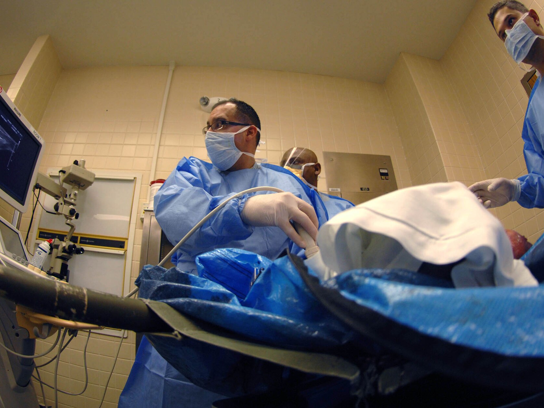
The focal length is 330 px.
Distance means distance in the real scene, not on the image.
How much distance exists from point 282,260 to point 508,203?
233cm

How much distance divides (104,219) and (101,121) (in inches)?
35.7

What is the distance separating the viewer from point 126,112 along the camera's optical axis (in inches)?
108

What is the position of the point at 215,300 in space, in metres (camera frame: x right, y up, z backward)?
(-0.09, -0.15, -0.53)

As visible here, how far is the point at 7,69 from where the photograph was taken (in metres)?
2.91

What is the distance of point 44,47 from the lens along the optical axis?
2.63 metres

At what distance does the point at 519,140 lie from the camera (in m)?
2.09

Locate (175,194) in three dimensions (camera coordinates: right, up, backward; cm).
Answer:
(-32, 3, -108)

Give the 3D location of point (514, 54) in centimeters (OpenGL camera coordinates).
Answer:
(108, 67, -148)

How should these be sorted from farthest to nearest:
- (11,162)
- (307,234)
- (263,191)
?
(11,162)
(263,191)
(307,234)

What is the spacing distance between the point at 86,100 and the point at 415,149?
280cm

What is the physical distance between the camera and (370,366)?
338mm

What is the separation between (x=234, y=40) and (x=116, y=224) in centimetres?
179

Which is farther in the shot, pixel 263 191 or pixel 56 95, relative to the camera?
pixel 56 95

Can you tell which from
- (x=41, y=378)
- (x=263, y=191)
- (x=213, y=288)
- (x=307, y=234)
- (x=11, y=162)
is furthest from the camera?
(x=41, y=378)

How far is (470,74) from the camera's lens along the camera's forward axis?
2.58 metres

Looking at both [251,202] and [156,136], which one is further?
[156,136]

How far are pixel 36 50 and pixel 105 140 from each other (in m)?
0.90

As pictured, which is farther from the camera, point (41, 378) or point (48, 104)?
point (48, 104)

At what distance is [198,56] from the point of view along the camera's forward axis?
115 inches

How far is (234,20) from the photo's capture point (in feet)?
8.65

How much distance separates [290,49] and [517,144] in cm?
187

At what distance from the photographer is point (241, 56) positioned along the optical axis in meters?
2.92
